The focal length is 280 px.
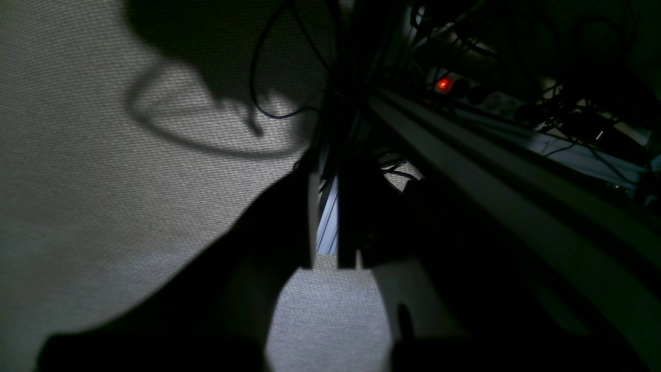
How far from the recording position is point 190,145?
0.601 metres

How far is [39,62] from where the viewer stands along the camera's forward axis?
51.4 cm

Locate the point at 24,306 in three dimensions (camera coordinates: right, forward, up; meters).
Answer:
(-0.876, 0.767, -0.330)

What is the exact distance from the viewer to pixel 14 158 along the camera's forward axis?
23.18 inches

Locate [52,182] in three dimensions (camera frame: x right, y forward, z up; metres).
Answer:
(-0.634, 0.617, 0.015)

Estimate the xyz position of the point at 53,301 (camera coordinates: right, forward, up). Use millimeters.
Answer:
(-788, 768, -314)

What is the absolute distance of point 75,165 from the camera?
0.603 meters

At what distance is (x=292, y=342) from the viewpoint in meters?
0.826

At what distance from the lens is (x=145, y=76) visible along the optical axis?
1.764ft

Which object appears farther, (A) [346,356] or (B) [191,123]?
(A) [346,356]

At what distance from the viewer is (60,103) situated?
1.798ft

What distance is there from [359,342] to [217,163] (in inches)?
25.85

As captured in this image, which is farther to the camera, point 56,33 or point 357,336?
point 357,336

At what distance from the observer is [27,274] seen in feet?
2.368

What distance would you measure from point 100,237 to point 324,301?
58.8 centimetres

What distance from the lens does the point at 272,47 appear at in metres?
0.530

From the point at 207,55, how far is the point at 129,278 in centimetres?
62.1

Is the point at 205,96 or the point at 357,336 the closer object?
the point at 205,96

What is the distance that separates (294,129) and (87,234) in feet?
1.904

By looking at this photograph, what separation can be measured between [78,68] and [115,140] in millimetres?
143

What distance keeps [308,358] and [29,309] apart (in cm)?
80.8
